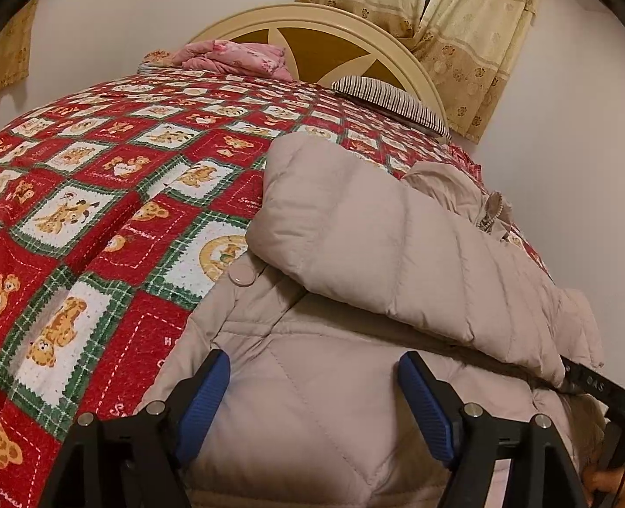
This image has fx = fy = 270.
1. From where this photo was taken, how far away is the puffy beige coat at 380,261 in inches? Leave out the unit.
5.1
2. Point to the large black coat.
Can't see any large black coat
3. Is the gap between the camera and the spot at pixel 216,404 smaller than 1 inch? (yes/no)
No
4. Distance of the spot at pixel 353,111 from the lens in inches? Leave out the unit.
36.0
5. Can the camera see the striped pillow right now? (yes/no)
Yes
